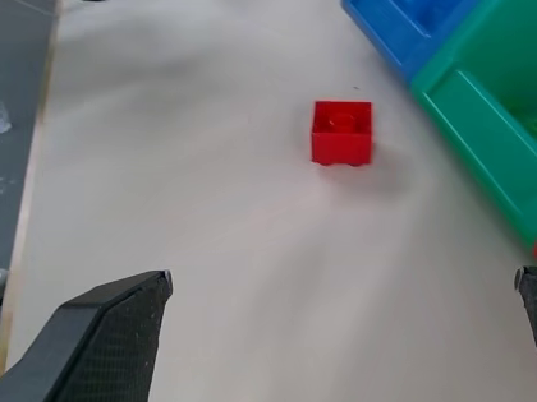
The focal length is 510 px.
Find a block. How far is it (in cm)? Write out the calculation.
Position in the image: (343, 133)
Edge pixels: (342, 101), (342, 163)
Apparent size = 163 - 101 = 62 px
True size ~ 3.3 cm
Distance from the camera = focal length * true size / apparent size = 510 * 3.3 / 62 = 27.1 cm
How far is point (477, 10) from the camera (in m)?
0.241
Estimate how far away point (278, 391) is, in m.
0.194
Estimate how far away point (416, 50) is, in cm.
27.0
